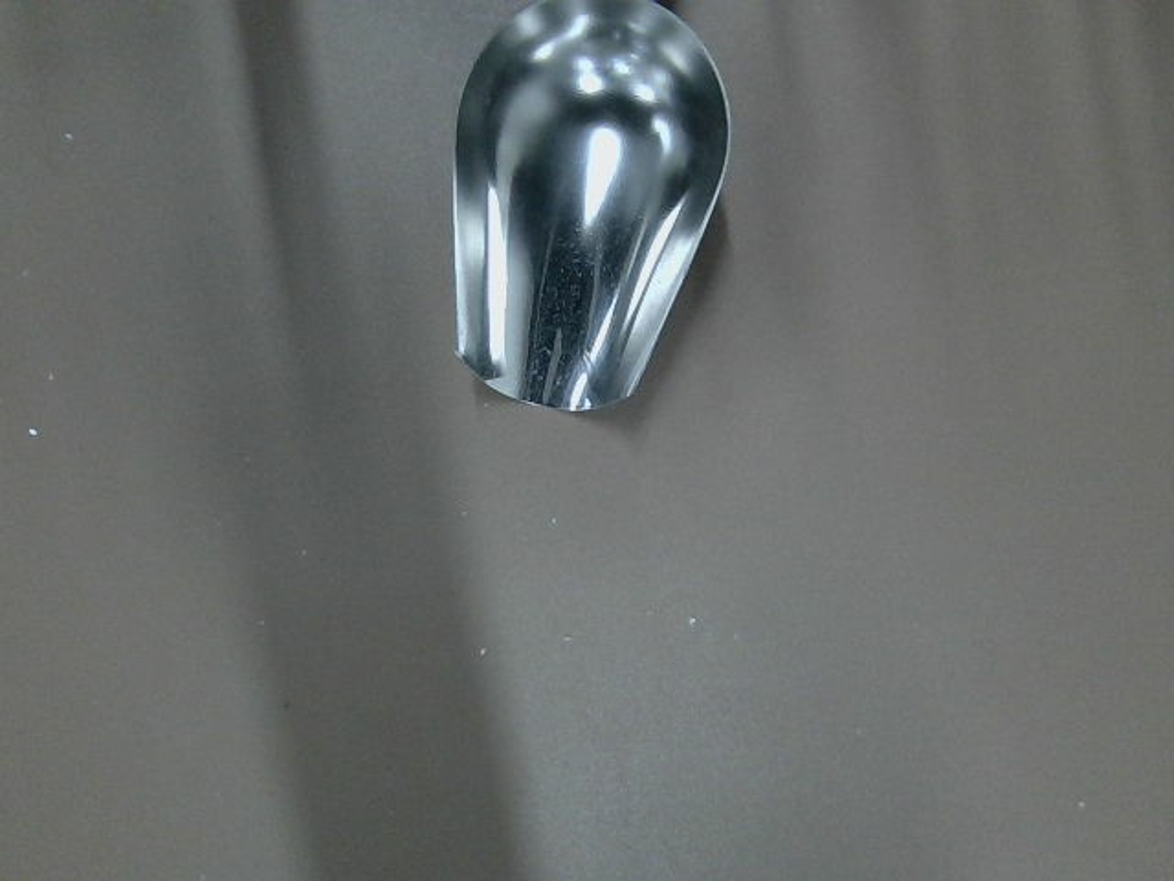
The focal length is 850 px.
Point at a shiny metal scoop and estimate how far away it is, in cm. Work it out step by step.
Position in the image: (593, 129)
Opposite edges: (455, 205), (712, 205)
Apparent span = 712 - 455 = 257 px
Real span ≈ 9.3 cm
Distance from the camera = focal length * real span / apparent span = 850 * 9.3 / 257 = 30.8 cm
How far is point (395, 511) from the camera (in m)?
0.338
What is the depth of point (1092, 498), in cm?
33.6
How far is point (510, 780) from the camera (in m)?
0.343
